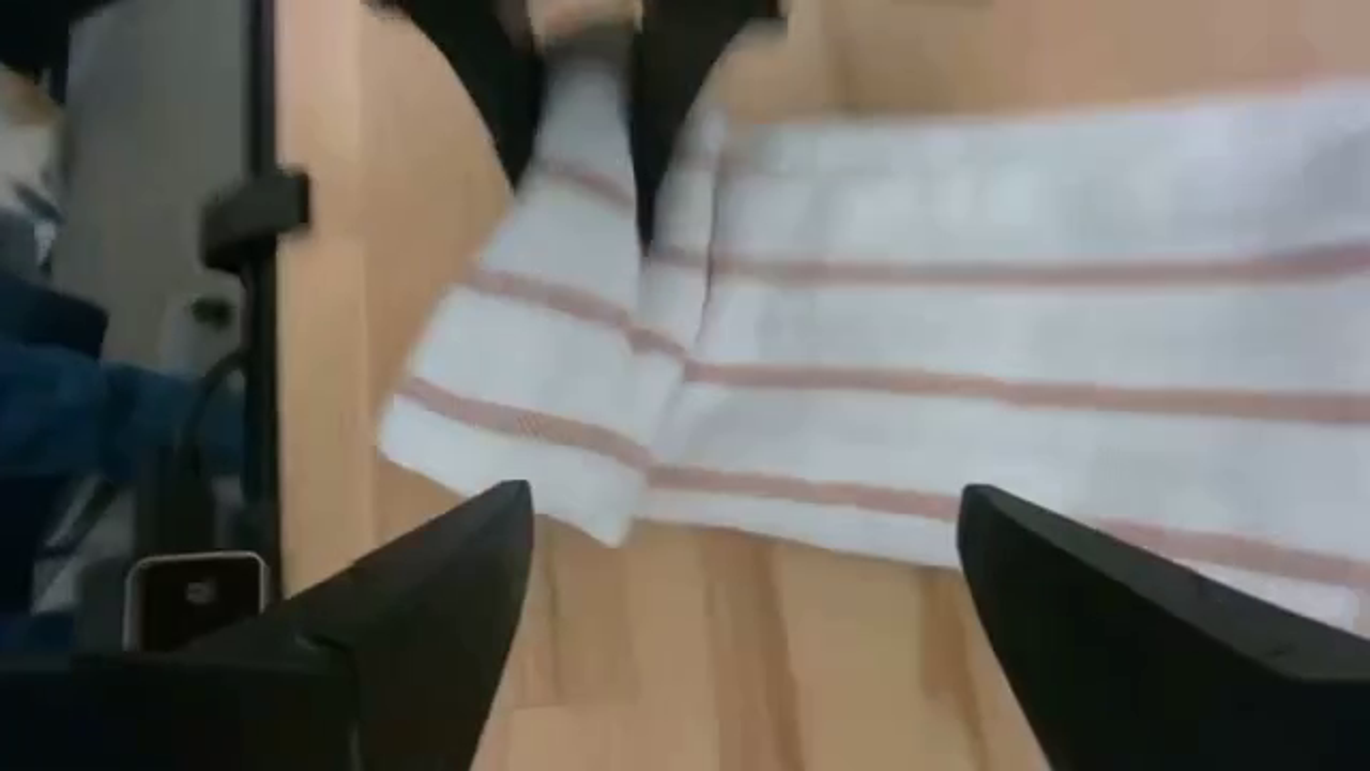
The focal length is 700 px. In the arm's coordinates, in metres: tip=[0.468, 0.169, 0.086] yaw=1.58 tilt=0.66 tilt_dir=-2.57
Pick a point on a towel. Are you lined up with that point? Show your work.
Towel: at (985, 367)
Spot straight below the gripper: (850, 511)
Offset right in the image ≈ 0.037 m
Offset up in the image ≈ 0.038 m
Image right, in the arm's axes = (cos(yaw), sin(yaw)) = (cos(1.58), sin(1.58)) = (-0.009, 1.000)
Image up, in the arm's axes = (-sin(yaw), cos(yaw)) = (-1.000, -0.009)
Move = offset right × image right + offset up × image up = 0.037 × (-0.009, 1.000) + 0.038 × (-1.000, -0.009) = (-0.038, 0.037) m
Target = tip + move = (0.468, 0.169) + (-0.038, 0.037) = (0.430, 0.206) m
Length of the move = √((-0.038)² + 0.037²) = 0.053 m
Lined up (within 0.02 m)? 0.053 ≥ 0.02, so no
